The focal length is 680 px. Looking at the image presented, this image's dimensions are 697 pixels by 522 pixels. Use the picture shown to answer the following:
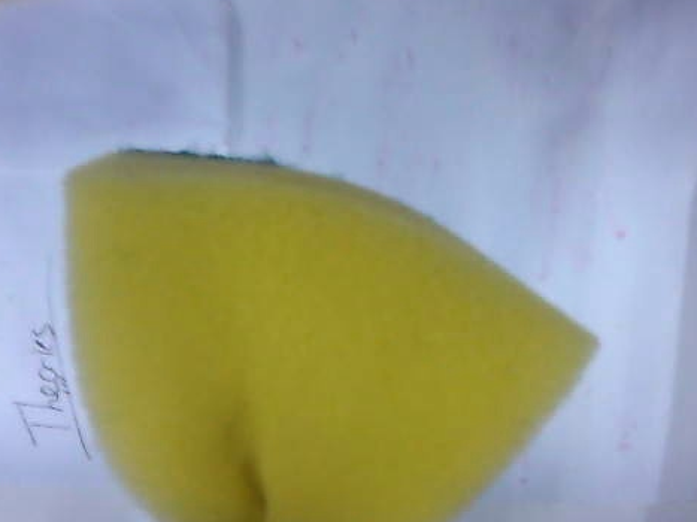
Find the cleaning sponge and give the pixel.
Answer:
(305, 373)

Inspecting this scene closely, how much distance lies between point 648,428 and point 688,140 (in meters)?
0.075

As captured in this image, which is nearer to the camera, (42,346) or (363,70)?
(363,70)

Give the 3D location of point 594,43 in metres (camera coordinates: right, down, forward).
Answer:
(0.056, -0.049, 0.151)

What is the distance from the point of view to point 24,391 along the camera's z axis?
182 mm

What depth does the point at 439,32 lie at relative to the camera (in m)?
0.152

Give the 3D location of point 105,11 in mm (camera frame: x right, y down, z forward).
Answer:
(-55, -57, 153)

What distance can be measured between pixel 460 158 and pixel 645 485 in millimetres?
101

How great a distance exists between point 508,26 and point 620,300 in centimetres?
7.2

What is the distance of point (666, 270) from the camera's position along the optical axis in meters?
0.166

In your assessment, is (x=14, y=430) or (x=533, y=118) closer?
(x=533, y=118)

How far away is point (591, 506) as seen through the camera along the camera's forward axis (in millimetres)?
185

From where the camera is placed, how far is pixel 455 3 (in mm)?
150

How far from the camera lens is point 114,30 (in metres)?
0.155

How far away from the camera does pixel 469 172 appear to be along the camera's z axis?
16.1cm

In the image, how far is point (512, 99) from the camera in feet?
0.510

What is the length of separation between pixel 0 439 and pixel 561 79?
17.1 cm
